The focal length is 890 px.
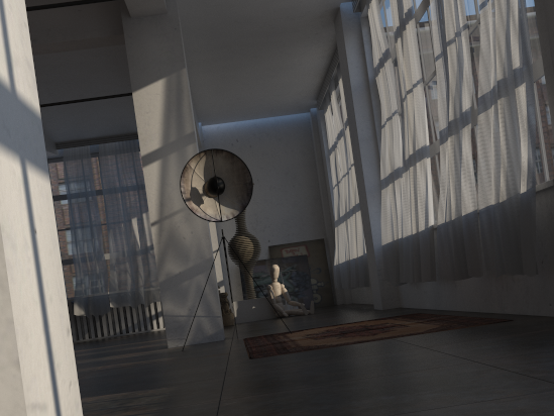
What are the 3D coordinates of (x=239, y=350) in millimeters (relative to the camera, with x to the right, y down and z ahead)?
(-295, 1127, 6998)

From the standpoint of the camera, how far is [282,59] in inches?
552

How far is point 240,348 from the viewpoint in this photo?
7258mm

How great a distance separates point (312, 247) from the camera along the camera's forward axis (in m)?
18.3

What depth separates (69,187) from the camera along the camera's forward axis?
1804 cm

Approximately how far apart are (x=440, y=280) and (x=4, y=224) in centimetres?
799

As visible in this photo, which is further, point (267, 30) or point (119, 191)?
point (119, 191)

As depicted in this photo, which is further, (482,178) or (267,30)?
(267,30)

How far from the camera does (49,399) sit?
1.40 m

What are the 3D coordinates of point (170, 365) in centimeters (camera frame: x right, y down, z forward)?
(-78, 115, 648)

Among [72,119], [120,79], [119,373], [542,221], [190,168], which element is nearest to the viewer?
[542,221]

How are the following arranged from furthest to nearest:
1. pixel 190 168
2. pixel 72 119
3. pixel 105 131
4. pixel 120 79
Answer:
pixel 105 131
pixel 72 119
pixel 120 79
pixel 190 168

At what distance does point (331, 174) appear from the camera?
16833 mm

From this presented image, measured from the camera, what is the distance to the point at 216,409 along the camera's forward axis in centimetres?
340

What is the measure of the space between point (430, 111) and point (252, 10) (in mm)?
3428

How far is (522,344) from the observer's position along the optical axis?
421 centimetres

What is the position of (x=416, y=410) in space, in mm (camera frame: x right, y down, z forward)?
(422, 611, 2654)

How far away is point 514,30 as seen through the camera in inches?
226

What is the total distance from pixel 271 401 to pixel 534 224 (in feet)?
8.70

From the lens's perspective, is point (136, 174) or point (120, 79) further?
point (136, 174)

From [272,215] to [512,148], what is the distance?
1264cm

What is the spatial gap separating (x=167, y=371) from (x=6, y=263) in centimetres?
475

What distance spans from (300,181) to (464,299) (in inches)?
416
